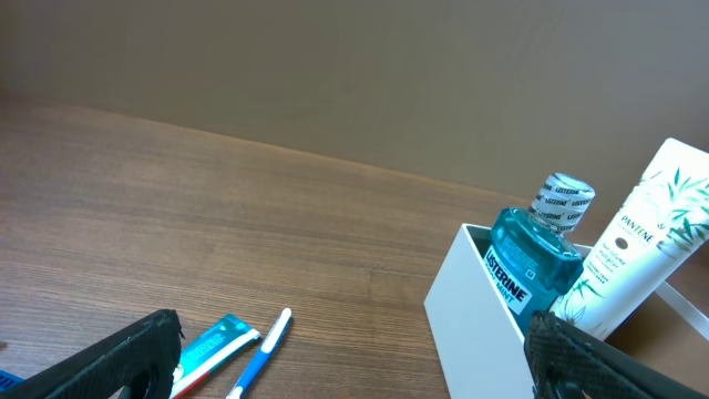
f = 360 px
Q1. If you guide a person sharing the camera's view toward the blue bottle @ (533, 258) by clock directions, with 12 straight ahead, is it closer to 9 o'clock or 3 o'clock?
A1. 3 o'clock

Q2. If the image centre were the origin and the x-axis pointed left, would the blue bottle @ (533, 258)'s x value be positive or negative?
A2. negative

